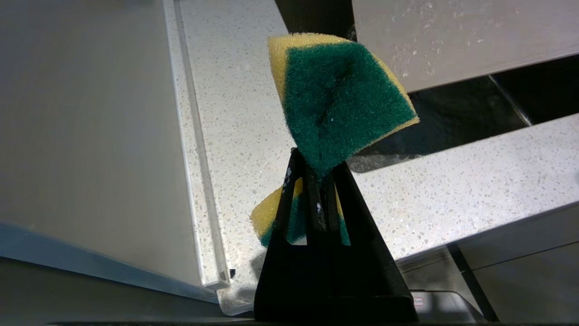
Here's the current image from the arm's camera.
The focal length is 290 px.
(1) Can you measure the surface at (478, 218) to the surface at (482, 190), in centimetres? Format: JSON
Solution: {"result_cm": 3.4}
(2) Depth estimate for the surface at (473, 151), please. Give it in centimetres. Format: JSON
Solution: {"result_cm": 34.3}
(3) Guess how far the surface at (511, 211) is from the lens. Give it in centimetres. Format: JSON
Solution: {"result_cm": 31.0}
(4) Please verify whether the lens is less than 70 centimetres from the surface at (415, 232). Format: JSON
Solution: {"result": true}
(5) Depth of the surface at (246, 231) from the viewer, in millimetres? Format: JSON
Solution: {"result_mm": 311}
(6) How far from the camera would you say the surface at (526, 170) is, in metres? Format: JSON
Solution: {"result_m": 0.330}
